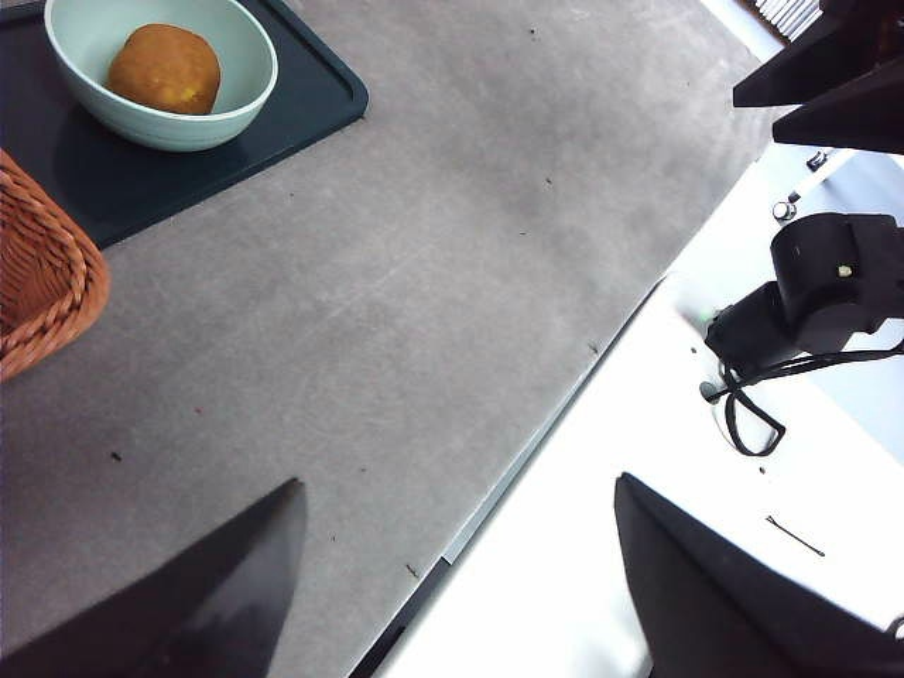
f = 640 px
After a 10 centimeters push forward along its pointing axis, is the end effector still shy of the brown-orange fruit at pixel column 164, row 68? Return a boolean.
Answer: True
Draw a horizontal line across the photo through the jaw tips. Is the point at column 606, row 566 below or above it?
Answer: Below.
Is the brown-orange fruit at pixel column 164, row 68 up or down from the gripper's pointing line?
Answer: Up.
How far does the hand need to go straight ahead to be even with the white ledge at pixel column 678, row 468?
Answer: 29.6 centimeters.
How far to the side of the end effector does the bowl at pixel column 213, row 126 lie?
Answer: Left by 13.8 centimeters.
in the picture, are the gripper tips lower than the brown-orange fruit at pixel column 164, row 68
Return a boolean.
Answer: True.
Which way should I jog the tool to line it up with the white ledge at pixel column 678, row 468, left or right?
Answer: Right.
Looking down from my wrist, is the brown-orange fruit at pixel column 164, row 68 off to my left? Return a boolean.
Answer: True
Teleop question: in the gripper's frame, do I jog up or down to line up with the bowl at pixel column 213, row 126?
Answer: Up.
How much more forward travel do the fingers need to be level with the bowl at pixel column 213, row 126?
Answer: 26.8 centimeters.
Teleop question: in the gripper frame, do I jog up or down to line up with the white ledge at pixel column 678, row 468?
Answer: Down.
